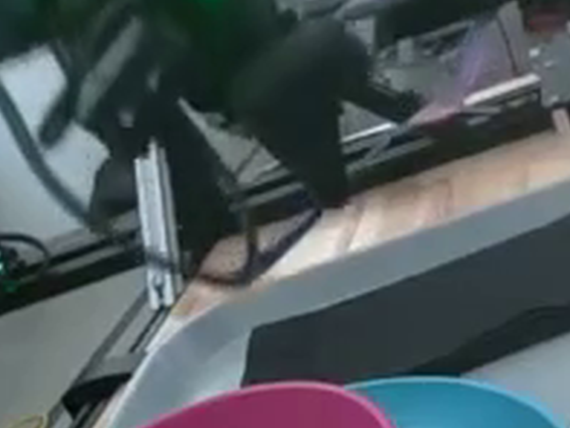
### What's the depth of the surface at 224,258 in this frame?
approx. 76.8 centimetres

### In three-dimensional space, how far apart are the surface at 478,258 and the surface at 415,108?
approx. 25.5 centimetres

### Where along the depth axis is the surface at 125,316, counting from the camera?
approx. 73.7 centimetres

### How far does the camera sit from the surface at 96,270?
approx. 86.8 centimetres

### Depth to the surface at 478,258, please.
approx. 53.0 centimetres

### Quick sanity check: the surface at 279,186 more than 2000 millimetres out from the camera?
nope

